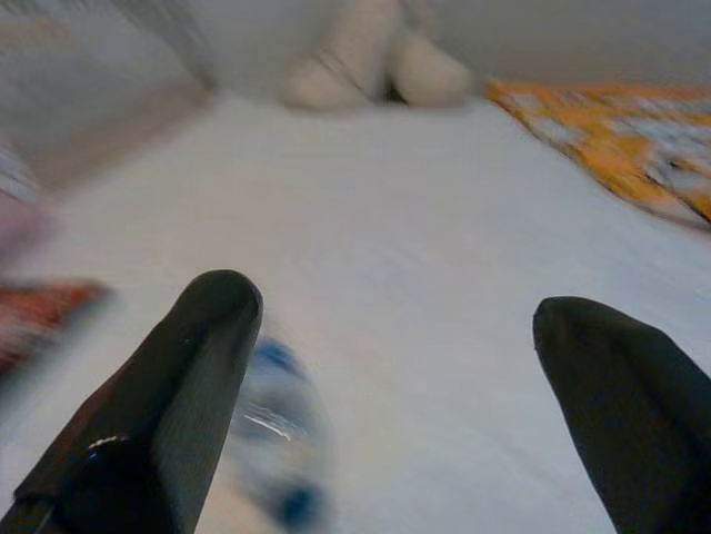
how much farther is pixel (386, 338) compared to pixel (317, 477) 4.9 in
closer to camera: pixel (436, 497) or pixel (554, 150)? pixel (436, 497)
How far into the scene is pixel (381, 139), counting from the camera? 35.3 in
For this image, determine the depth of pixel (317, 258). 19.7 in
Estimate the camera's range to pixel (442, 423). 12.1 in
